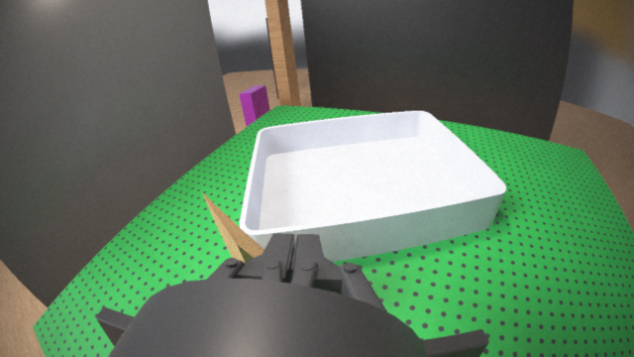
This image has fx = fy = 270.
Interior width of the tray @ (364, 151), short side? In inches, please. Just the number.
9.3
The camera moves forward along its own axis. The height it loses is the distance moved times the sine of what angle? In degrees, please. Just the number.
35
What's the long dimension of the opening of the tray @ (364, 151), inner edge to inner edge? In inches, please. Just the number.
11.5
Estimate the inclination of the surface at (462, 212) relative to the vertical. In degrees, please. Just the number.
0
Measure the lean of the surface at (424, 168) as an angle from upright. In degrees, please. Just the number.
90
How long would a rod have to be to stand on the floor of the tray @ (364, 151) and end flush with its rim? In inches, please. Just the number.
2.0
